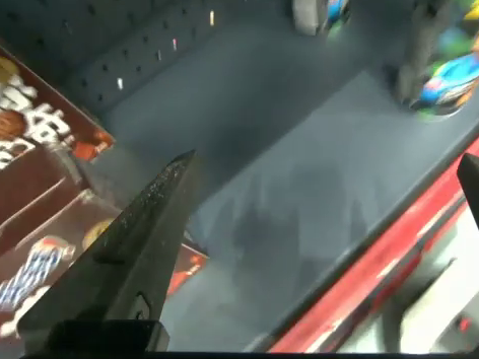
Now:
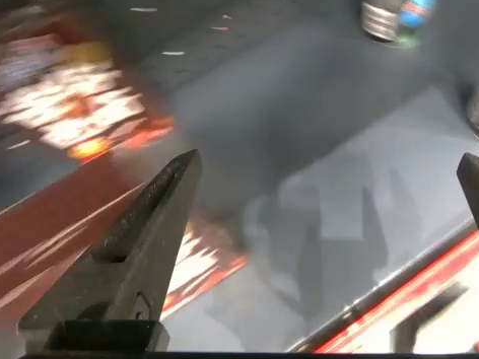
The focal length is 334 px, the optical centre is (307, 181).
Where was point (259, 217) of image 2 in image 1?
[215, 214]
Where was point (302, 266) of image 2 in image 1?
[264, 254]
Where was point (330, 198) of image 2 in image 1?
[282, 186]
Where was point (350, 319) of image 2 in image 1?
[314, 299]
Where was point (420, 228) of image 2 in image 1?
[370, 201]
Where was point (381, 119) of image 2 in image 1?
[321, 106]
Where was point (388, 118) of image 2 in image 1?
[328, 104]
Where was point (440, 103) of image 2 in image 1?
[374, 85]
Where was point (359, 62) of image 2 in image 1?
[295, 56]
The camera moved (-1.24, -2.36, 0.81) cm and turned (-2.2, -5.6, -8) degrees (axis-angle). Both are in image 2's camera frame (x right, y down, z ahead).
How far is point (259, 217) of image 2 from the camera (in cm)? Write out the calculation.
Same point in image 1: (215, 214)
Lens distortion: small
Without the rotation = (215, 214) rotated by (2.2, 5.6, 8) degrees = (247, 190)
Parallax in y = 190 − 217 = -27 px
Pixels from centre = 190 − 181 = 9 px
Depth = (focal length × move down − pixels from centre × move ahead) ÷ parallax = (334 × (-2.36) − 9 × 0.81) ÷ (-27) = (-788.24 − 7.29) ÷ (-27) = -795.53 ÷ (-27) = 29.5 cm
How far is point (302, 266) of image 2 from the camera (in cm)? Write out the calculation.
Same point in image 1: (264, 254)
Lens distortion: small
Without the rotation = (264, 254) rotated by (2.2, 5.6, 8) degrees = (288, 236)
Parallax in y = 236 − 266 = -30 px
Pixels from centre = 236 − 181 = 55 px
Depth = (focal length × move down − pixels from centre × move ahead) ÷ parallax = (334 × (-2.36) − 55 × 0.81) ÷ (-30) = (-788.24 − 44.55) ÷ (-30) = -832.79 ÷ (-30) = 27.8 cm
